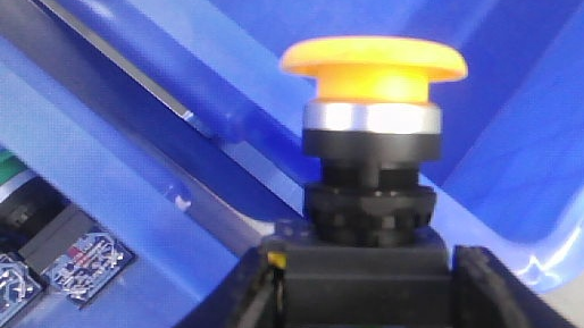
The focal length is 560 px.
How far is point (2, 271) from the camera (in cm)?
25.2
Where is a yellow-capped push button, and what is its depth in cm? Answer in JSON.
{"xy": [357, 68], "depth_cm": 10.8}
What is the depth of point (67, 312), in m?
0.28
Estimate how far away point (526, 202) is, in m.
0.21
